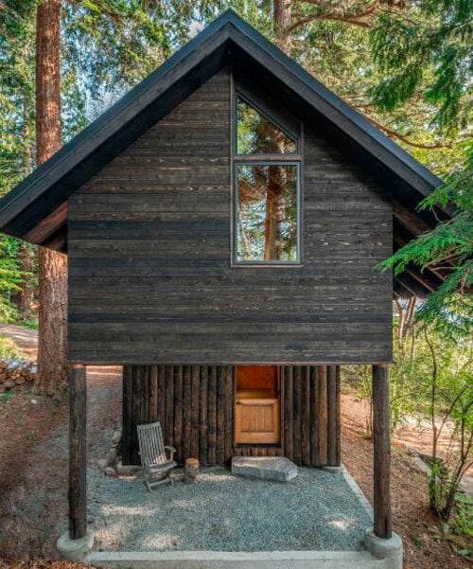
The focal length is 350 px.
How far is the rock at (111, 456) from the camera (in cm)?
644.9
